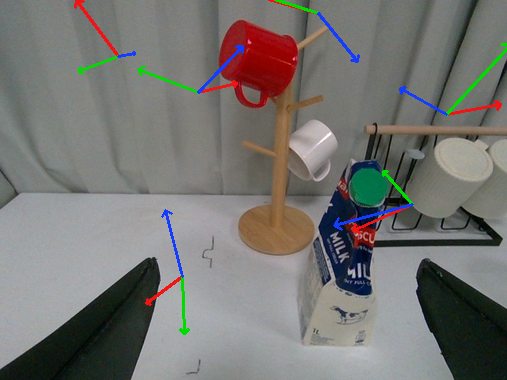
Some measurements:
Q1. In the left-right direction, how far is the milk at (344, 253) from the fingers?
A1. right: 74 mm

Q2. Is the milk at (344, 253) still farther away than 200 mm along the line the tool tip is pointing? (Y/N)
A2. N

